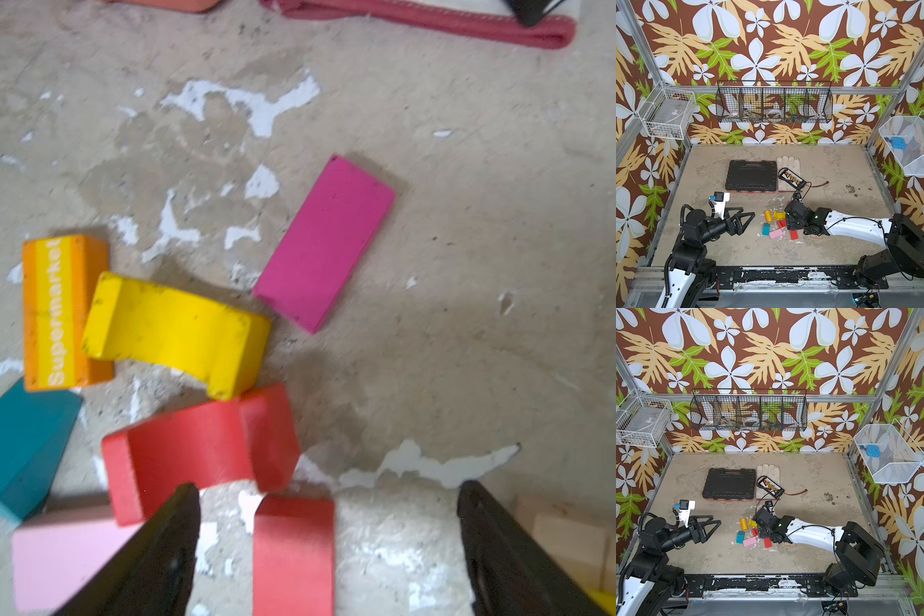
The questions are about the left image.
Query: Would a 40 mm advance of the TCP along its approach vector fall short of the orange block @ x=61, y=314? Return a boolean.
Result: true
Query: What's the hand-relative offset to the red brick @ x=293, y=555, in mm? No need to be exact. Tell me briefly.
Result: You'd move 11 mm left, 46 mm down and 13 mm forward.
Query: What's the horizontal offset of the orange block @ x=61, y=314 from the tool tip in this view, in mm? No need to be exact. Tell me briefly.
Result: 105 mm left, approximately.
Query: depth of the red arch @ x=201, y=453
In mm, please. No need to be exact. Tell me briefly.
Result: 131 mm, roughly.
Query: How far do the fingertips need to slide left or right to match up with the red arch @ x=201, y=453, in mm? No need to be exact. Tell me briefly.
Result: 45 mm left, roughly.
